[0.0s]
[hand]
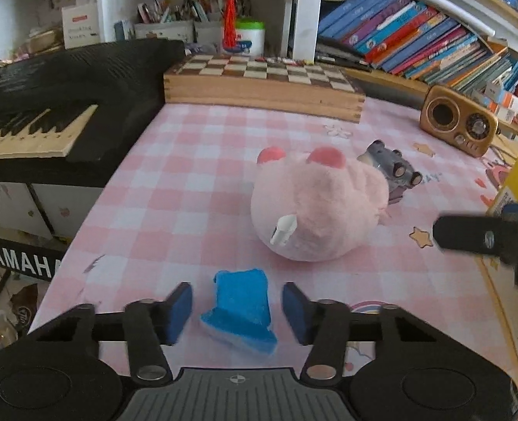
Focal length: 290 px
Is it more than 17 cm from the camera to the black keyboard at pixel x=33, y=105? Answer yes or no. Yes.
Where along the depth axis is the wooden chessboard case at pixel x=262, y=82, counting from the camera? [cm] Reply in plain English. 36.3 cm, roughly.
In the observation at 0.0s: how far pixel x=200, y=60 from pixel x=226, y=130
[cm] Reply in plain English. Approximately 17.5 cm.
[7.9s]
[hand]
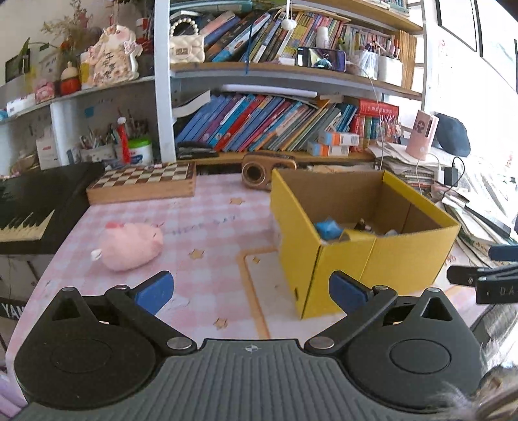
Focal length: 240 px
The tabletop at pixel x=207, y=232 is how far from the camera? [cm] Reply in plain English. 43.7 cm or so.
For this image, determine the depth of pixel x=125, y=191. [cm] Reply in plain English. It's 52.8 cm away.
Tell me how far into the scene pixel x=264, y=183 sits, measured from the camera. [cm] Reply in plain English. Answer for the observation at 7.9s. Around 58.5 cm.
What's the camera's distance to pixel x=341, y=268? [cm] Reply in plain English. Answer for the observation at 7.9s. It's about 23.4 cm away.
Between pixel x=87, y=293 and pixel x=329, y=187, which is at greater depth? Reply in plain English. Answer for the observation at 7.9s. My answer is pixel x=329, y=187.
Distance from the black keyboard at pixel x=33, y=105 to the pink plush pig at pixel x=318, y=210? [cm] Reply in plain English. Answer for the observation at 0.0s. They're about 45.7 cm apart.
